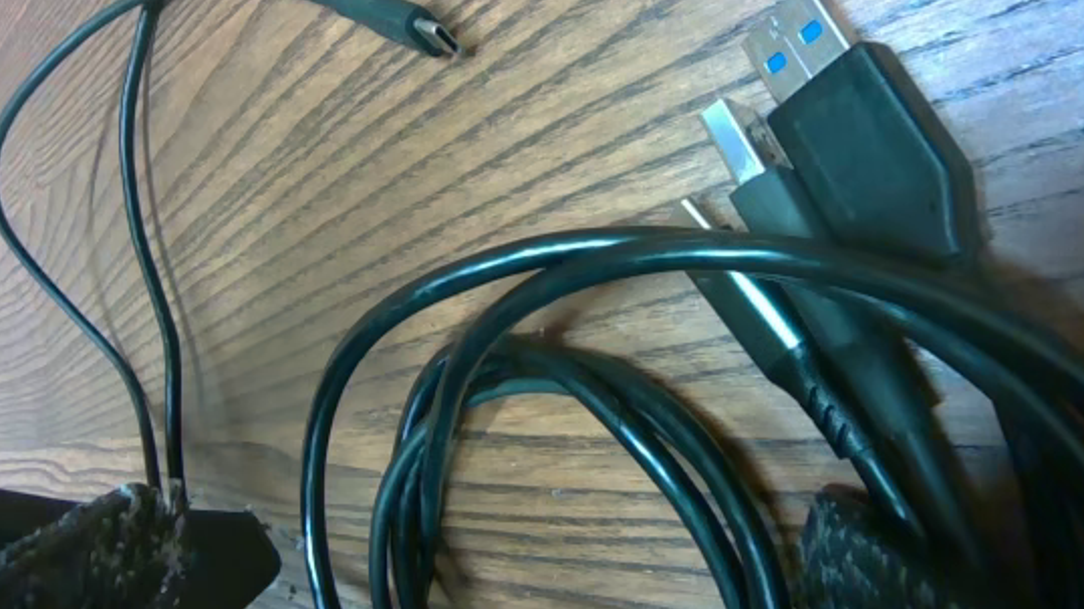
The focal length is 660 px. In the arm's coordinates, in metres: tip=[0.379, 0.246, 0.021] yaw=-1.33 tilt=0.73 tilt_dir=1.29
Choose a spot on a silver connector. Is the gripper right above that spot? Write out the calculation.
Silver connector: at (804, 35)
Spot straight below the gripper: (605, 458)
Offset right in the image ~ 0.032 m
Offset up in the image ~ 0.070 m
Image right, in the arm's axes = (cos(yaw), sin(yaw)) = (cos(-1.33), sin(-1.33)) = (0.238, -0.971)
Image up, in the arm's axes = (-sin(yaw), cos(yaw)) = (0.971, 0.238)
Move = offset right * image right + offset up * image up = 0.032 * (0.238, -0.971) + 0.070 * (0.971, 0.238) = (0.076, -0.014) m
New position = tip + move = (0.379, 0.246) + (0.076, -0.014) = (0.455, 0.232) m
Length of the move = sqrt(0.076**2 + (-0.014)**2) = 0.077 m
Lined up (within 0.02 m)? 0.077 >= 0.02, so no
